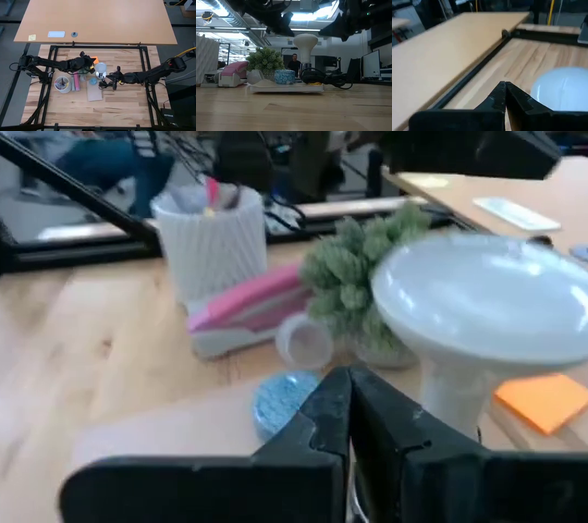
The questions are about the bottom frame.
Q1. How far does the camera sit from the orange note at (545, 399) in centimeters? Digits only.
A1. 31.0

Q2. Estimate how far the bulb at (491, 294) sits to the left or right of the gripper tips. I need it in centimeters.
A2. right by 5.6

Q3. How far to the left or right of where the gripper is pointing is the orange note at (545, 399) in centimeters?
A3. right by 19.2

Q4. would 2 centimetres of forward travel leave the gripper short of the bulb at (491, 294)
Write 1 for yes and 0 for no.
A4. 1

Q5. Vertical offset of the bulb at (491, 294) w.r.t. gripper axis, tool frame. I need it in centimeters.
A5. up by 1.9

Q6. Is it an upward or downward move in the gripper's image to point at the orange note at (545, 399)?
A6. down

